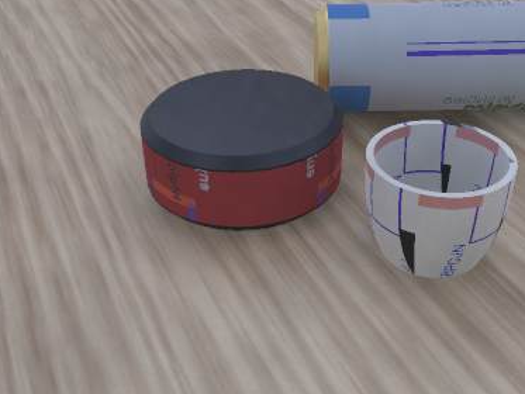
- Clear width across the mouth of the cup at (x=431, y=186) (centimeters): 5
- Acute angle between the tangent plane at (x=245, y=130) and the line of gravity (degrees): 90
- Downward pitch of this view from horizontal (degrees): 35
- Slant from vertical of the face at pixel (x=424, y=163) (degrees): 7
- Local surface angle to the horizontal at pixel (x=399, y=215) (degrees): 86
